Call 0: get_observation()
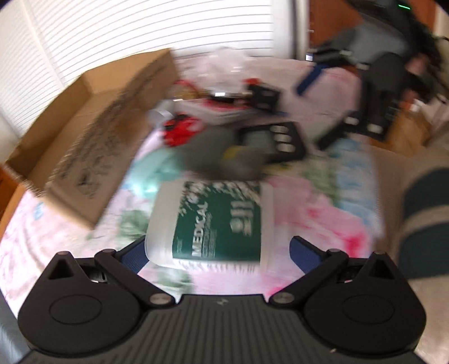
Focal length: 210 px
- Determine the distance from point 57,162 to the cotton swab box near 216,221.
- ~0.297 m
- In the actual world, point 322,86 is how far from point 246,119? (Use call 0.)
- ~0.144 m
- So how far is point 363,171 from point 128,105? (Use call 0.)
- ~0.260 m
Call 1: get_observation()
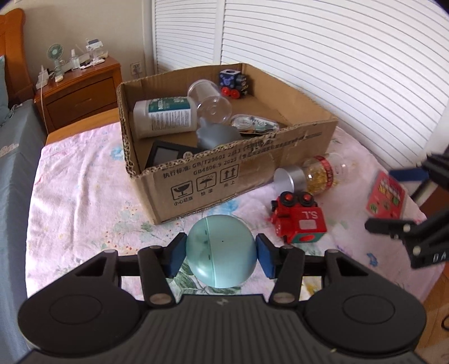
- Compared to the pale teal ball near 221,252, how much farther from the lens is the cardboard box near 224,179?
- ~0.080 m
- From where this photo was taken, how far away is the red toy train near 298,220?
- ~0.194 m
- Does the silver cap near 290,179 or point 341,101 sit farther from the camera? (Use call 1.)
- point 341,101
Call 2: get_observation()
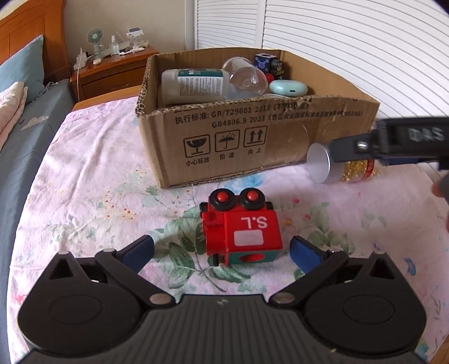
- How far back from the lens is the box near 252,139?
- ~0.170 m
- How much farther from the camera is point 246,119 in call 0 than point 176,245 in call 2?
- 0.089 m
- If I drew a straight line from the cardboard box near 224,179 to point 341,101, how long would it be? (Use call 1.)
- ~0.451 m
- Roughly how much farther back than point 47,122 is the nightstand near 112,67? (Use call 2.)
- ~0.293 m
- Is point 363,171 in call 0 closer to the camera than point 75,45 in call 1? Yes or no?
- yes
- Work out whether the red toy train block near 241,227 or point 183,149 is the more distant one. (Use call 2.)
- point 183,149
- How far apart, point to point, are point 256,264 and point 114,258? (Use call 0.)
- ~0.079 m
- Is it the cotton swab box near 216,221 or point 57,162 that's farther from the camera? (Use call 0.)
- point 57,162
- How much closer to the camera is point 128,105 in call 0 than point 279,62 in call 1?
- 0.334 m
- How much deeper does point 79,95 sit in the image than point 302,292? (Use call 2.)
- ~0.727 m
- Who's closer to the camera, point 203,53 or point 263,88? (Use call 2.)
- point 263,88
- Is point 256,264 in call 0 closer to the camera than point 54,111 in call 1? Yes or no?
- yes
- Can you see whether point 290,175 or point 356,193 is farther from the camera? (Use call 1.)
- point 356,193
